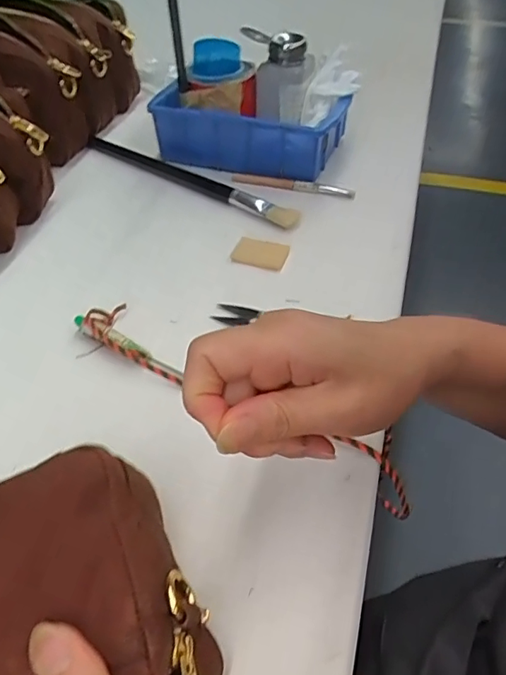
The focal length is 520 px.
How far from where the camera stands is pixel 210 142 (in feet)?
1.83

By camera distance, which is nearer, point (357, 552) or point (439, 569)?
point (357, 552)

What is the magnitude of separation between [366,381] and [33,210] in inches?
16.03

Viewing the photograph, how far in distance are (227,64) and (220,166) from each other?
4.69 inches

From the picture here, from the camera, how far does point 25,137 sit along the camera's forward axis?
1.530 ft

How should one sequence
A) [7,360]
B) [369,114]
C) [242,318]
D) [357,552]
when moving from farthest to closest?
[369,114], [7,360], [242,318], [357,552]

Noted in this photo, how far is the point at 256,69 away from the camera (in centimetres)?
56.9

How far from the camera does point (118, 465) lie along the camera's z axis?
24.2cm

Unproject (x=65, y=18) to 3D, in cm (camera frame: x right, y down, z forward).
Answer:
(-21.0, -35.7, 58.7)

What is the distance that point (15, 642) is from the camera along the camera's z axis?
19.1cm

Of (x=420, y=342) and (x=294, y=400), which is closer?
(x=294, y=400)

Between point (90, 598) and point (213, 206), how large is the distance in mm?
409

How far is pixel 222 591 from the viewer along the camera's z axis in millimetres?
276

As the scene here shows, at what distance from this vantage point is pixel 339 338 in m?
0.22

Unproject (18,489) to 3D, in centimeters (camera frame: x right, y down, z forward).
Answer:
(-10.0, 6.5, 22.3)

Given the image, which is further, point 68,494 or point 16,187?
point 16,187

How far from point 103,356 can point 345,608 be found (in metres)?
0.23

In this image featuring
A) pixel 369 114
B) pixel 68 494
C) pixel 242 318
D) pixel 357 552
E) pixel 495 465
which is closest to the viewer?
pixel 68 494

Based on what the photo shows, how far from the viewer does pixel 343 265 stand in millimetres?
610

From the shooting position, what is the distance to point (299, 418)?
0.22 meters

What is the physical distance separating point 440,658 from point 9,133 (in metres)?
0.54

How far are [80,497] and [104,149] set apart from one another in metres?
0.50

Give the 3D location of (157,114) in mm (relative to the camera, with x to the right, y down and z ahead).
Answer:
(-103, -241, 567)
